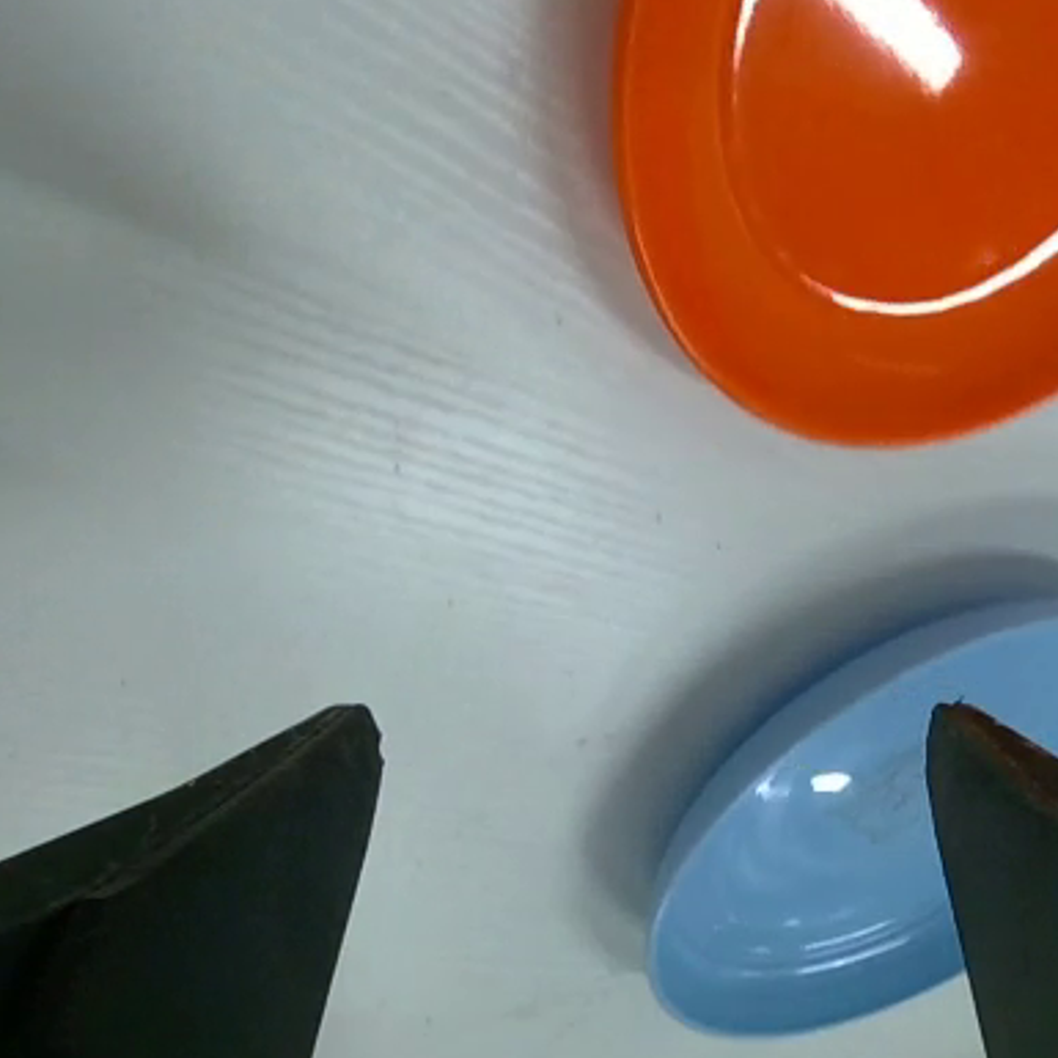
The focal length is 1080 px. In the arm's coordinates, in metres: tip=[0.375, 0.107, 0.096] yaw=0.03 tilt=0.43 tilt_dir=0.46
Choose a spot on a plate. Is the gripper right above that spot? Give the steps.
Plate: pixel (927, 166)
Going straight down, the gripper lands at: (488, 431)
Offset right in the image ≈ 0.087 m
Offset up in the image ≈ 0.040 m
Image right, in the arm's axes = (cos(yaw), sin(yaw)) = (cos(0.03), sin(0.03)) = (1.000, 0.030)
Image up, in the arm's axes = (-sin(yaw), cos(yaw)) = (-0.030, 1.000)
Move = offset right · image right + offset up · image up = 0.087 · (1.000, 0.030) + 0.040 · (-0.030, 1.000) = (0.086, 0.043) m
Target = tip + move = (0.375, 0.107) + (0.086, 0.043) = (0.461, 0.150) m
Distance to move = √(0.086² + 0.043²) = 0.096 m
Lined up (within 0.02 m)? 0.096 ≥ 0.02, so no
